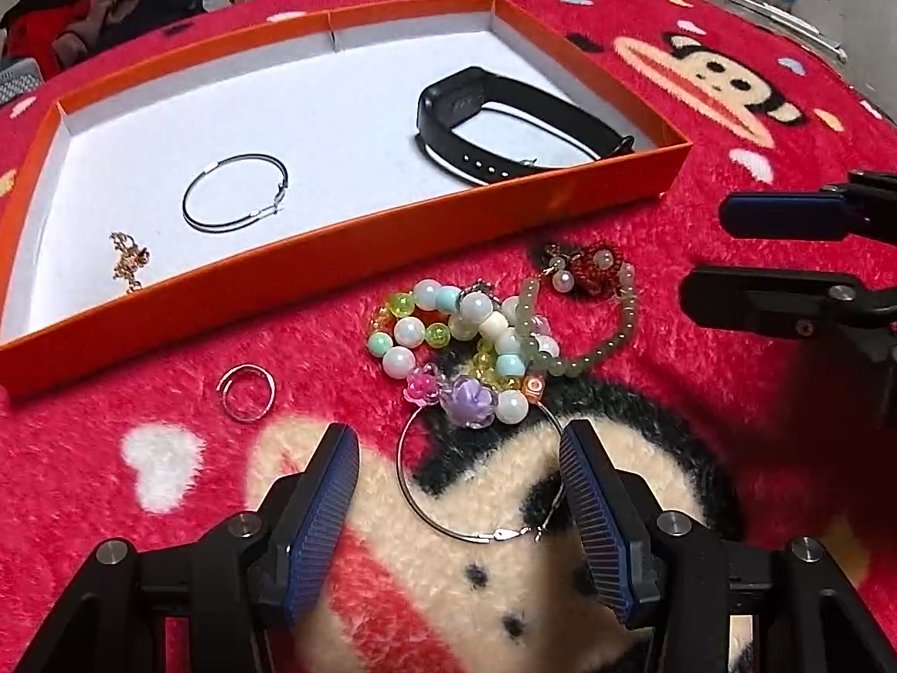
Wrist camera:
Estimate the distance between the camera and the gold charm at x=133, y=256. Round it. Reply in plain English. The gold charm at x=133, y=256 has a depth from the camera of 16 centimeters.
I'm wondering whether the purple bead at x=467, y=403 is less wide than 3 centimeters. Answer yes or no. Yes
